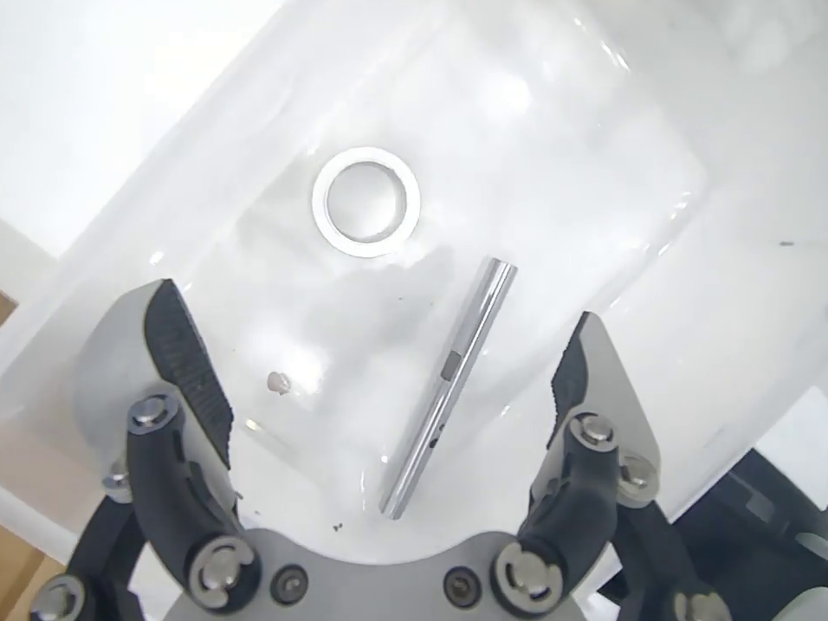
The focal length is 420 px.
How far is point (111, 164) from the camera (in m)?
0.190
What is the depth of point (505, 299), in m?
0.221
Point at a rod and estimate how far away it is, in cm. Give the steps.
Position in the image: (448, 383)
Opposite edges: (388, 516), (503, 260)
Apparent span = sqrt((503 - 388)**2 + (516 - 260)**2) = 281 px
True span ~ 15.7 cm
Distance = focal length * true span / apparent span = 420 * 15.7 / 281 = 23.5 cm
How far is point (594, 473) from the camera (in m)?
0.077
